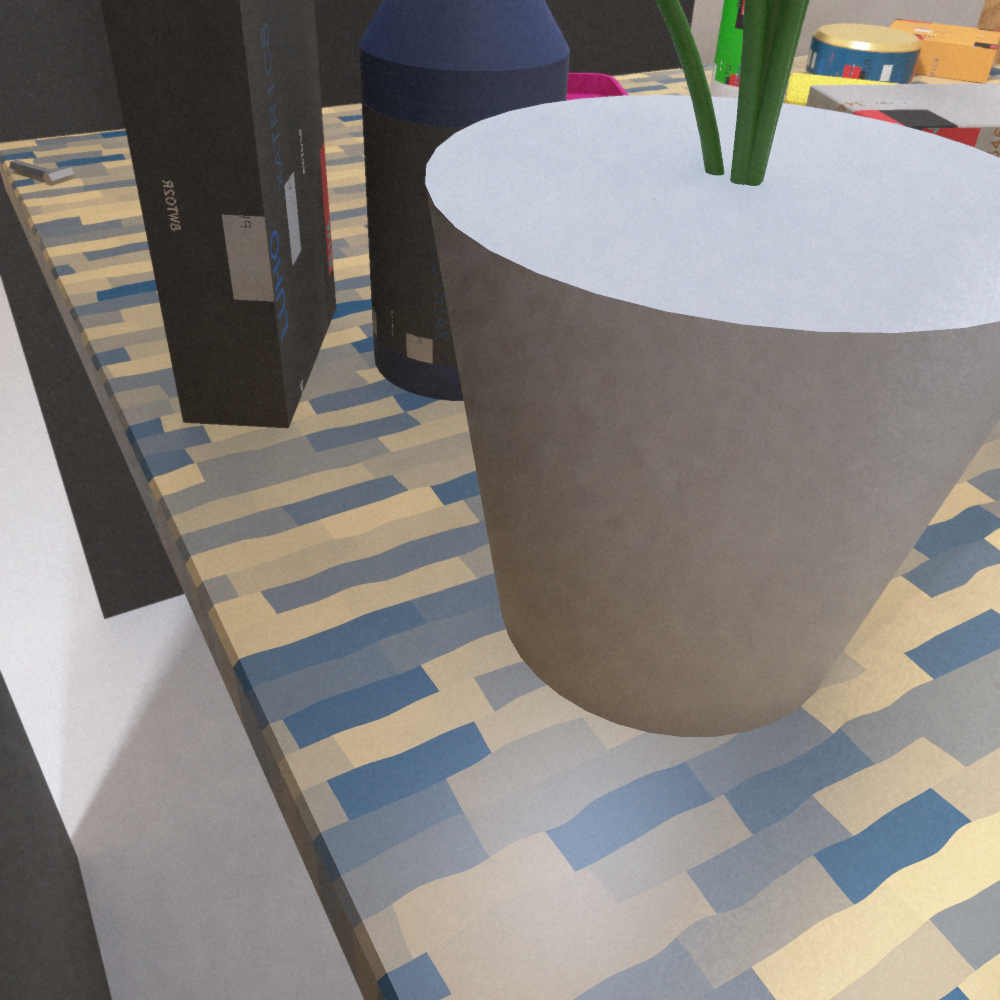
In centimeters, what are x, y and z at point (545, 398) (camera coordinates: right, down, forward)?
(0.8, -1.9, 17.6)

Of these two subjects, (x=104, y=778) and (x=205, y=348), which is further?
(x=104, y=778)

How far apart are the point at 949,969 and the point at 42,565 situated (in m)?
1.327

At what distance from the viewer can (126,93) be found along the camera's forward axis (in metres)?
0.269

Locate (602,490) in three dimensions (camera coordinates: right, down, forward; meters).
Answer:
(0.020, -0.002, 0.182)

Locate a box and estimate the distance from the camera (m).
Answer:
(952, 50), 0.783 m

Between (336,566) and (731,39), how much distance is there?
56.9cm

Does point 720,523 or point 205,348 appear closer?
point 720,523

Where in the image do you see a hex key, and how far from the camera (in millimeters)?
[42, 172], 518 millimeters

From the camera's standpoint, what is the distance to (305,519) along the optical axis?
0.297 metres

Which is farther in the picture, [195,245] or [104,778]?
[104,778]

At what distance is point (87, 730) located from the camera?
1086 millimetres

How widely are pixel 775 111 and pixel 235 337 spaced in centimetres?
19.3

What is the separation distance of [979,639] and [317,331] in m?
0.257

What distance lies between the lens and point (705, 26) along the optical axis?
3738 millimetres

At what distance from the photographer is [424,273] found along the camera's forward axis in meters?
0.327

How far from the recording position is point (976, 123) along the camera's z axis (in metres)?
0.446

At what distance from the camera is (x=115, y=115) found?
91.1 centimetres

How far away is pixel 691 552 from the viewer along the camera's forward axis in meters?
0.185
